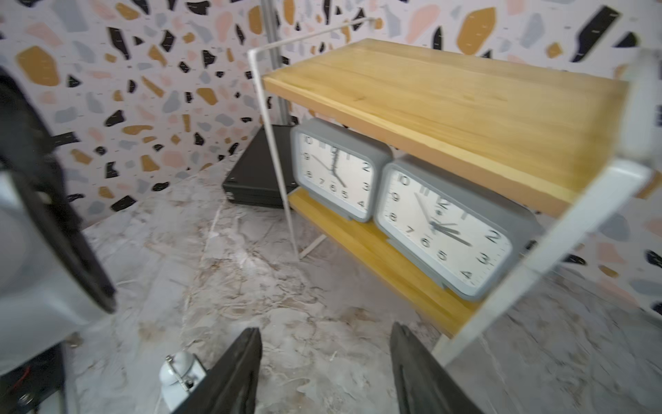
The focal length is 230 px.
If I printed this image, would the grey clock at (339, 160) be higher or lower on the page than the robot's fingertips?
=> higher
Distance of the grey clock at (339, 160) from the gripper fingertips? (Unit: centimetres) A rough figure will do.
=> 24
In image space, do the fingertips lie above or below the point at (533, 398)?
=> above
